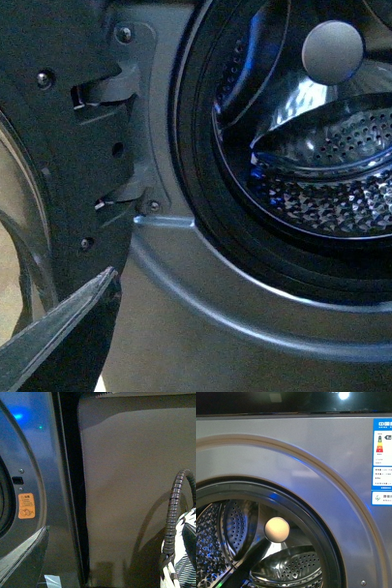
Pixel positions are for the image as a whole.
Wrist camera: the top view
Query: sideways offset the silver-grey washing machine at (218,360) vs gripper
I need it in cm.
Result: 3.1cm left
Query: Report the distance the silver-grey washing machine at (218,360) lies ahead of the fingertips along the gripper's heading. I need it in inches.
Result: approx. 9.1in
